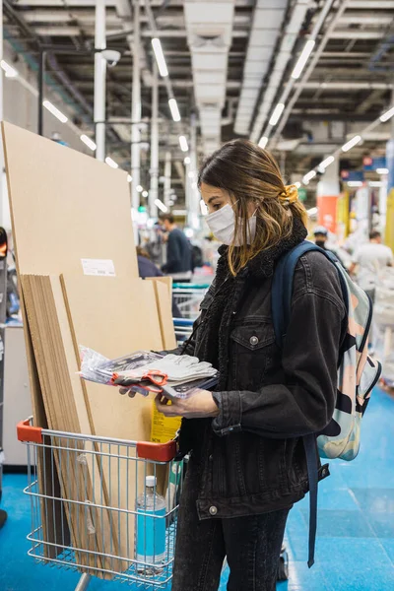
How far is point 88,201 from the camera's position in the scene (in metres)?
2.50

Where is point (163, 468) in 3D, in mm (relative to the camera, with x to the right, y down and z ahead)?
(-132, 669, 2438)

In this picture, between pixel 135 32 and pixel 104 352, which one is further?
pixel 135 32

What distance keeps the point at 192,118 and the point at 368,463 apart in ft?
62.8

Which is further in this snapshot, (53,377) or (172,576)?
(53,377)

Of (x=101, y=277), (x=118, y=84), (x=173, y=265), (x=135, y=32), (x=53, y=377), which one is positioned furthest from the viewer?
(x=118, y=84)

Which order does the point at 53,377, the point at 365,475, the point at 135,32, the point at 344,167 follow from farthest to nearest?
the point at 344,167 → the point at 135,32 → the point at 365,475 → the point at 53,377

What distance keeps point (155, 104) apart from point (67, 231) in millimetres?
15832

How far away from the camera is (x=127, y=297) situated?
8.38 ft

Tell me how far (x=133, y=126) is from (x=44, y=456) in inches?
460

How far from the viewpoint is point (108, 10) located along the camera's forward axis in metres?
13.8

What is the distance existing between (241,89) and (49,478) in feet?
55.4

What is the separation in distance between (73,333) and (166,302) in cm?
94

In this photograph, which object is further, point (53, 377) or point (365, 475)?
point (365, 475)

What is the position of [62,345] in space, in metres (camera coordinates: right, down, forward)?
(-0.42, 0.16, 1.97)

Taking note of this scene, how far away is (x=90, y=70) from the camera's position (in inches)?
759

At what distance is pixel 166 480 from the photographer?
7.97 feet

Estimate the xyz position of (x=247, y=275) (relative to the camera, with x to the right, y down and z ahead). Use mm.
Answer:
(126, -50, 1561)

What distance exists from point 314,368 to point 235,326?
23 cm

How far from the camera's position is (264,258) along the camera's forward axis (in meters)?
1.53

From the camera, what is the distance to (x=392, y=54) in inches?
703

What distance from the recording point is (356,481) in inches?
171

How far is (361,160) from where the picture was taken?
34312mm
